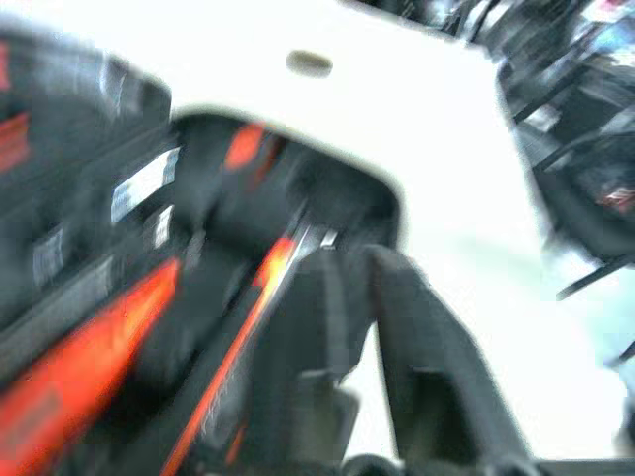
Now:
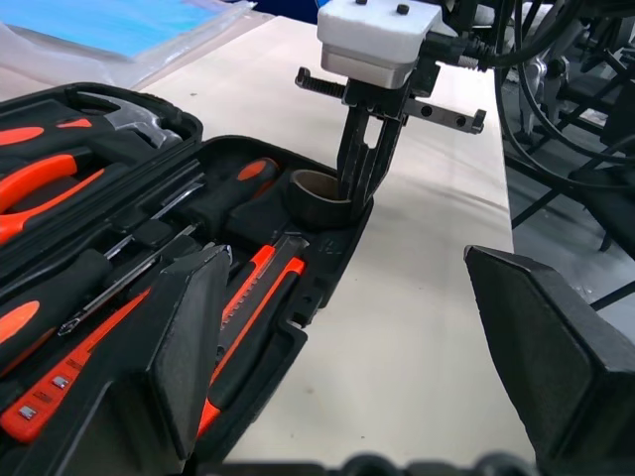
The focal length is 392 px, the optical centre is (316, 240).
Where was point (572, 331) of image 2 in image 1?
on the gripper
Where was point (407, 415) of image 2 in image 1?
out of view
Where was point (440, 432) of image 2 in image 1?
out of view
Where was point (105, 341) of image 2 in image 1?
on the gripper
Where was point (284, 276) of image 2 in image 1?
hidden
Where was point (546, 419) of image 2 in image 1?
on the gripper
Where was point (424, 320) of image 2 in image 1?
hidden
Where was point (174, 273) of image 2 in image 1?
on the gripper
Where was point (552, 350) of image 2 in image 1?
on the gripper
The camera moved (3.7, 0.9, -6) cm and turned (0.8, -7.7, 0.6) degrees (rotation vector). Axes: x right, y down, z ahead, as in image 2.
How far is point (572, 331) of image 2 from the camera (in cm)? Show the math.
Same point in image 1: it moves with the camera, so can't triangulate
Depth by eye ≈ 6.3 cm
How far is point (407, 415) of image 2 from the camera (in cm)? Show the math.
Same point in image 1: out of view, so can't triangulate
Depth by eye ≈ 18.7 cm
